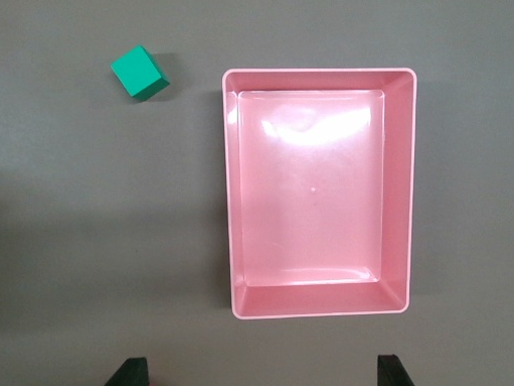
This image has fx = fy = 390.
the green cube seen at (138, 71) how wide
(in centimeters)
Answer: I'd say 5.2 cm.
